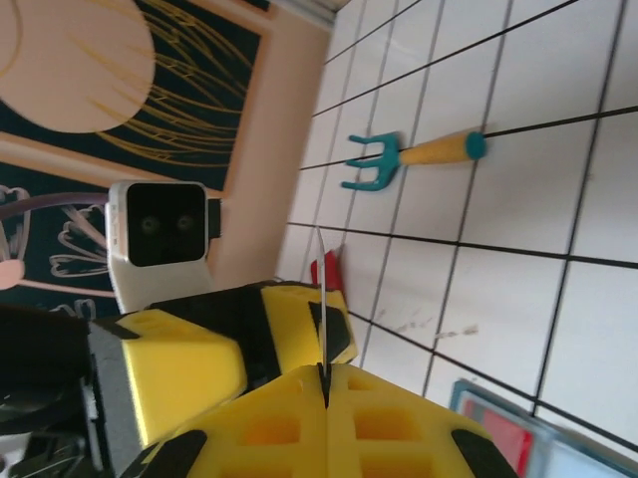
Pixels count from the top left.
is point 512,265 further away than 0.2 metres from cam yes
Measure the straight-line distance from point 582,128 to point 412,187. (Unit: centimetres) approx 18 centimetres
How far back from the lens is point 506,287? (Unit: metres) Looks like 0.30 metres.
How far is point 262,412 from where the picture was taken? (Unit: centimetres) Somewhere near 7 centimetres.
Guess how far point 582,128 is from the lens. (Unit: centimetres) 28 centimetres, roughly.
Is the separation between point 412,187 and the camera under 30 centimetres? no
